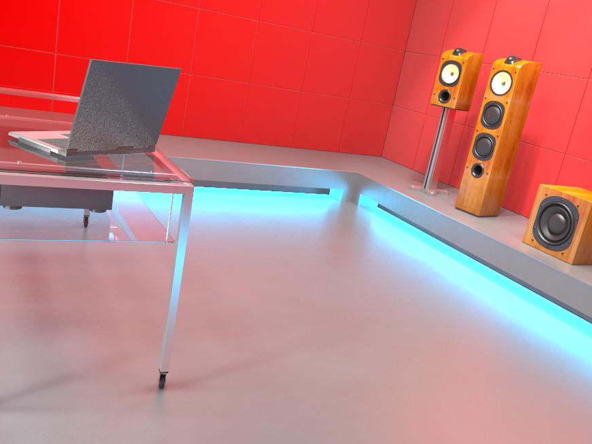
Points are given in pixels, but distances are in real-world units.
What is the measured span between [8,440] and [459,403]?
4.82 ft

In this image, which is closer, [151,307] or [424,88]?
[151,307]

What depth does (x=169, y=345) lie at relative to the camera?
6.08 feet

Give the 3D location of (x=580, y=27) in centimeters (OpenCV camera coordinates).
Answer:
(188, -128, 401)

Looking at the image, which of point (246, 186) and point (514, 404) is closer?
point (514, 404)

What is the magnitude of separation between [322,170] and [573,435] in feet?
9.56

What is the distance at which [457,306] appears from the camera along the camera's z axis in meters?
3.10

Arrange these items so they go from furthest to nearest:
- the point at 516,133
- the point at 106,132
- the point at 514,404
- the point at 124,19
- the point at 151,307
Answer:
the point at 124,19 > the point at 516,133 > the point at 151,307 > the point at 514,404 > the point at 106,132

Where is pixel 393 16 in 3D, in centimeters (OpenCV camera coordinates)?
(88, -185, 544)

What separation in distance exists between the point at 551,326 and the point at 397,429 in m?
1.49

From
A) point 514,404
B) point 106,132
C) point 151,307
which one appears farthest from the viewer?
point 151,307

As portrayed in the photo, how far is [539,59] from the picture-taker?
169 inches

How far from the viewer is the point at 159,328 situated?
229 centimetres

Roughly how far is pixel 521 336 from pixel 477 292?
51 centimetres

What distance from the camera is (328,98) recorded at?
5408mm

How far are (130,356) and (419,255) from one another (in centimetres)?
223

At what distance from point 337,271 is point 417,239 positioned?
1.12 m

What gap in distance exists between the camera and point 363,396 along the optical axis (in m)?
2.10

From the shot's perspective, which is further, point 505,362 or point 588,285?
point 588,285

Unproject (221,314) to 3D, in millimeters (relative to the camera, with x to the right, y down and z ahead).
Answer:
(-308, 384, 2507)

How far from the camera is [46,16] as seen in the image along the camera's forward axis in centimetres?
420

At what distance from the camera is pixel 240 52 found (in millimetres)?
4909

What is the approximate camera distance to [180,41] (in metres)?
4.67
